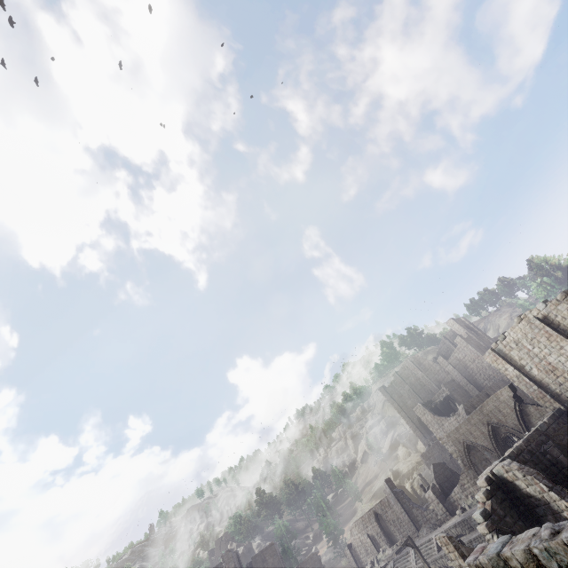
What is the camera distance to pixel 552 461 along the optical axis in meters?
19.2

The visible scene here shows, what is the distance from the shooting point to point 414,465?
71.8m

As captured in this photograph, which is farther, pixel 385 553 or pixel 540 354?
pixel 385 553

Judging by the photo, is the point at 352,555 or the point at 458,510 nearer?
the point at 458,510

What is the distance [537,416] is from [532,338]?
24.1ft

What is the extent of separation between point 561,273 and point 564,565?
64.9 meters

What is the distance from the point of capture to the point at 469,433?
29828 mm

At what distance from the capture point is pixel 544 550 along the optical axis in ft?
21.1

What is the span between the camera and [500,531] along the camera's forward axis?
16.4m

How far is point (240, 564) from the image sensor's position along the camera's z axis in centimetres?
4300

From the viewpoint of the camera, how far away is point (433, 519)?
3312cm

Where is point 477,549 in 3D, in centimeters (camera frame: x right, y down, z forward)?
(597, 822, 878)

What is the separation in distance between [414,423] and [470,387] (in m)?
13.9

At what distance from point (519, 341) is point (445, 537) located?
1664 centimetres

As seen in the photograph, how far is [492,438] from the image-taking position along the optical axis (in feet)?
91.8

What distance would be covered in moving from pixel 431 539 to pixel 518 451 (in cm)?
1822

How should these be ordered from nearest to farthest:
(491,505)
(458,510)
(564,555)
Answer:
(564,555) < (491,505) < (458,510)

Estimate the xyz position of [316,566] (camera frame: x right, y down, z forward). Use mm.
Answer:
(5275, 46033, 46250)

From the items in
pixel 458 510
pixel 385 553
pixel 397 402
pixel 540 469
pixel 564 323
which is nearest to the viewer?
pixel 540 469

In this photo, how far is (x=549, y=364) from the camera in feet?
74.3

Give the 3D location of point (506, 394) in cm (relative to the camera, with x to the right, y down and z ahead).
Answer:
(2050, 1019, 2619)

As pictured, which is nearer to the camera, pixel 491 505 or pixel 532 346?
pixel 491 505

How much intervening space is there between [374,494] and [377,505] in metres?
48.0
